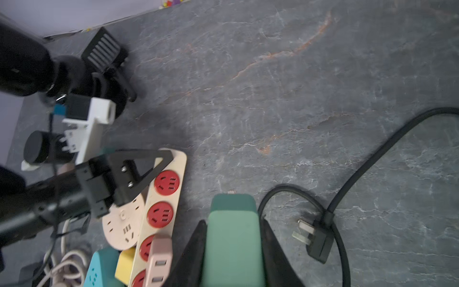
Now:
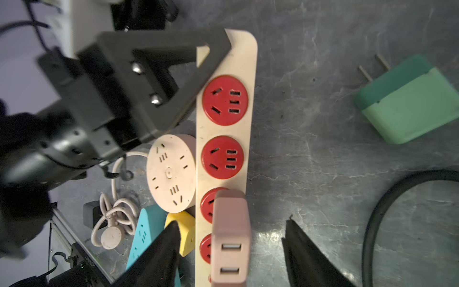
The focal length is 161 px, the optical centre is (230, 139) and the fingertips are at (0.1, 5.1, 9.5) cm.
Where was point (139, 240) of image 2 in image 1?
[89, 284]
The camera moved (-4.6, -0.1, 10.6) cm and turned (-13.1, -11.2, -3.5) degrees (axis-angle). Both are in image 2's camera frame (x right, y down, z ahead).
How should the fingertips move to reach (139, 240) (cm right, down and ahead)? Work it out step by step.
Same point in image 1: (89, 284)
Lens distortion: small, but non-square pixels can throw off triangulation
Depth ≈ 24.6 cm
Right of the camera ≈ -14.0 cm
Down from the camera ≈ 14.4 cm
From the fingertips = (right, down, depth) - fingertips = (-14.0, 14.4, 24.6) - (0.1, 5.1, 9.5) = (-14.1, 9.3, 15.1) cm
Would the fingertips close on that exact spot? no
